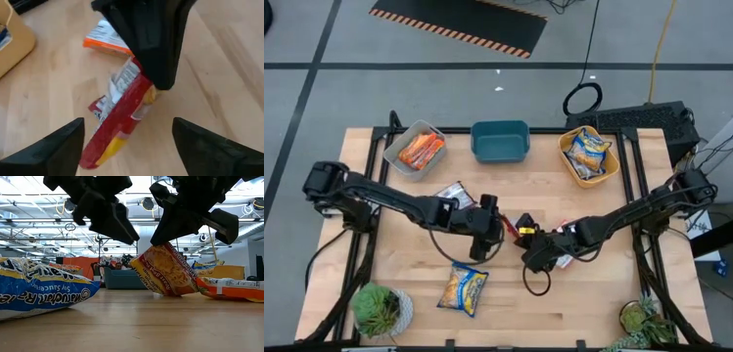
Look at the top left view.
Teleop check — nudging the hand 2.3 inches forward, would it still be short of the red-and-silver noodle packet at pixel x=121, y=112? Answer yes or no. No
